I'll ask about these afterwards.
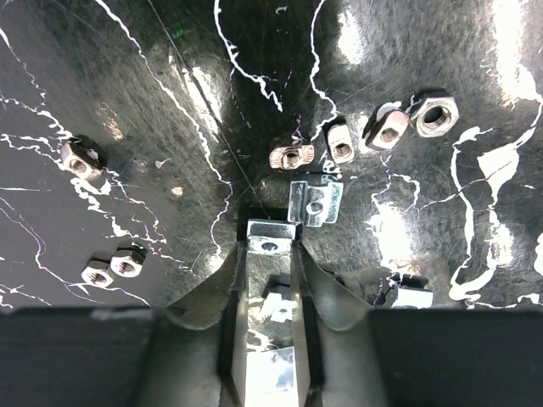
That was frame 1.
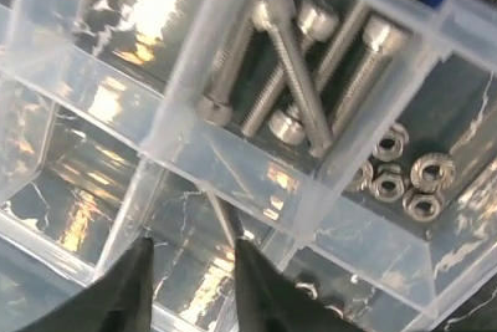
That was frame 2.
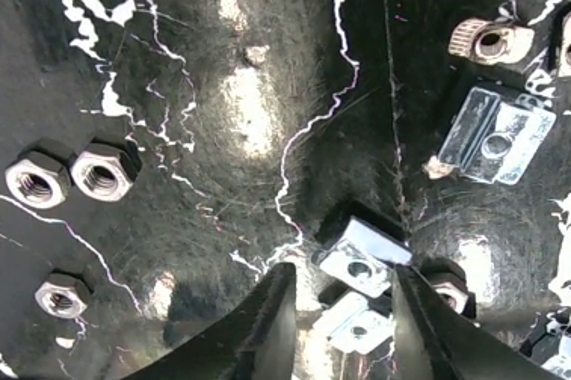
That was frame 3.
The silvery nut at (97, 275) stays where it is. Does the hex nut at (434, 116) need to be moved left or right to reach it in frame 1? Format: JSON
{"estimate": "left"}
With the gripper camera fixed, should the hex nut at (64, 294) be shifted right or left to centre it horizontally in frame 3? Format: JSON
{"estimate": "right"}
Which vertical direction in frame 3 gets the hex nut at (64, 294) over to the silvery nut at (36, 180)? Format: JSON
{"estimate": "up"}
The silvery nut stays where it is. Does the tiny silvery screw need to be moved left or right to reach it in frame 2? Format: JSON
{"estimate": "right"}
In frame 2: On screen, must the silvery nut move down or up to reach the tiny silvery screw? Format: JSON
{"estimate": "up"}
